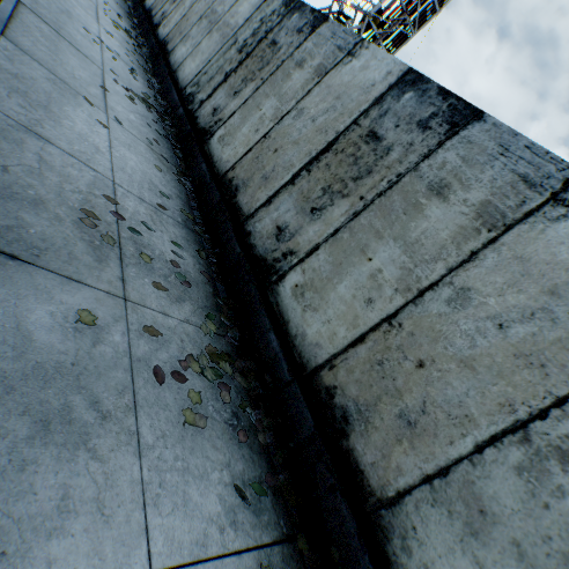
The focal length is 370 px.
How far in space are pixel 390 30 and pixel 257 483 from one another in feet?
72.0

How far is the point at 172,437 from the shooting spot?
260cm

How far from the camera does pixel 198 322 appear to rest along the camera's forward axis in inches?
149

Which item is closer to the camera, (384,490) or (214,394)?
(384,490)

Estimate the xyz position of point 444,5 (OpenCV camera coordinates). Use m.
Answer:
(12.11, -21.06, 27.01)

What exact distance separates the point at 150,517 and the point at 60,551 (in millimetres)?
495

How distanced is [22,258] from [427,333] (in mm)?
3075

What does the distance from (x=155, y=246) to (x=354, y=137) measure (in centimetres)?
268

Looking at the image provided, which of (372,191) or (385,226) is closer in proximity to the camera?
(385,226)

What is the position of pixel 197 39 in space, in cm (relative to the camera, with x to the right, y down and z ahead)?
(-208, -590, 891)

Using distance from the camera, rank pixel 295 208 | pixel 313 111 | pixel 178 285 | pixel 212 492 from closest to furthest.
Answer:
pixel 212 492, pixel 178 285, pixel 295 208, pixel 313 111

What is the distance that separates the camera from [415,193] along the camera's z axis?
144 inches

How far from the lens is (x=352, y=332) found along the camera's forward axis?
3491mm

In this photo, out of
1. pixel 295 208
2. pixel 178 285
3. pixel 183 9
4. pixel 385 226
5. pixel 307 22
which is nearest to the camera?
pixel 385 226

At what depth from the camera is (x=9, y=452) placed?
1807mm

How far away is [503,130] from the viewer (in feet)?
10.9

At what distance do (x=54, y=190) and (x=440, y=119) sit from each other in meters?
3.81

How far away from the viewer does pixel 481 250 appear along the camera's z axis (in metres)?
3.05

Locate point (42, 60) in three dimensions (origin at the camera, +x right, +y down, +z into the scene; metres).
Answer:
(-3.14, -2.92, 4.90)

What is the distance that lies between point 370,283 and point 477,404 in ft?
4.55

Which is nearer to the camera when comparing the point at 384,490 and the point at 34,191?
the point at 384,490

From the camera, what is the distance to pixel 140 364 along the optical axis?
280 cm

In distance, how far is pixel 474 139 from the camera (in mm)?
3480
